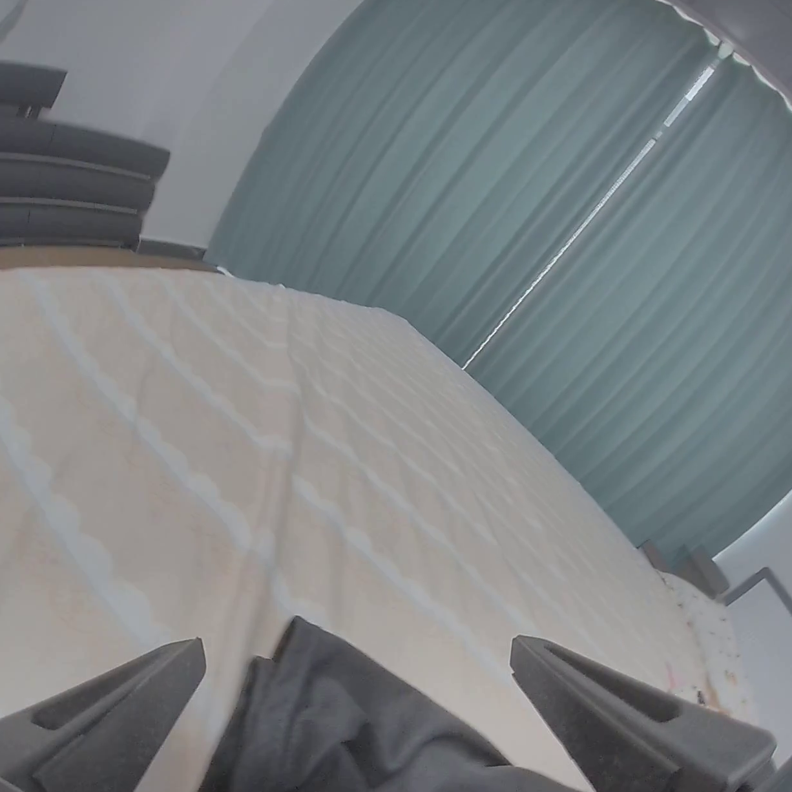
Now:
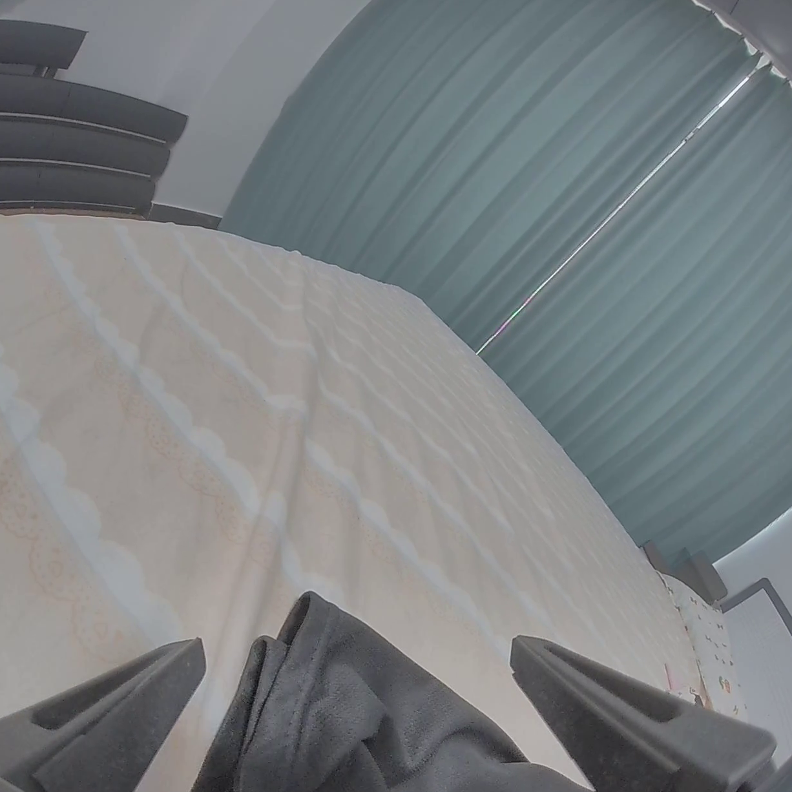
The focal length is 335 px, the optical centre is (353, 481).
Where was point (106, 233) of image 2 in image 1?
[97, 285]
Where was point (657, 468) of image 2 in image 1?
[651, 468]
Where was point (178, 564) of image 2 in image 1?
[181, 597]
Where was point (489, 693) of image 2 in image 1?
[471, 701]
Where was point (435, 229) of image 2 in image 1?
[417, 249]
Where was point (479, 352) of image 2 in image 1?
[465, 367]
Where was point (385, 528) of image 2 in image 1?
[368, 553]
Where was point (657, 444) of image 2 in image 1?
[649, 443]
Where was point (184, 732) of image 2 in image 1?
[191, 739]
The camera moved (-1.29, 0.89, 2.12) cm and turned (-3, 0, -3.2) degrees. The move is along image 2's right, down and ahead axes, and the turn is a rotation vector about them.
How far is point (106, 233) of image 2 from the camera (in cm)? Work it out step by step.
In image 1: (97, 285)
Lens distortion: too large to triangulate
Estimated depth ≈ 22.3 cm
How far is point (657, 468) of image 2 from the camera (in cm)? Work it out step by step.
In image 1: (651, 468)
Lens distortion: too large to triangulate
Estimated depth ≈ 122.6 cm
